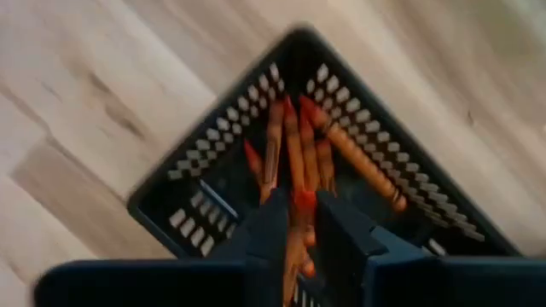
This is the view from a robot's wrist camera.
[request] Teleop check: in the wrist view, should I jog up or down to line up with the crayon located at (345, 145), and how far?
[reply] 5 millimetres up
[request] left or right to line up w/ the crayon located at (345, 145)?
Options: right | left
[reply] right
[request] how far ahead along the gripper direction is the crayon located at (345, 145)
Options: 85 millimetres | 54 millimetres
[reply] 54 millimetres
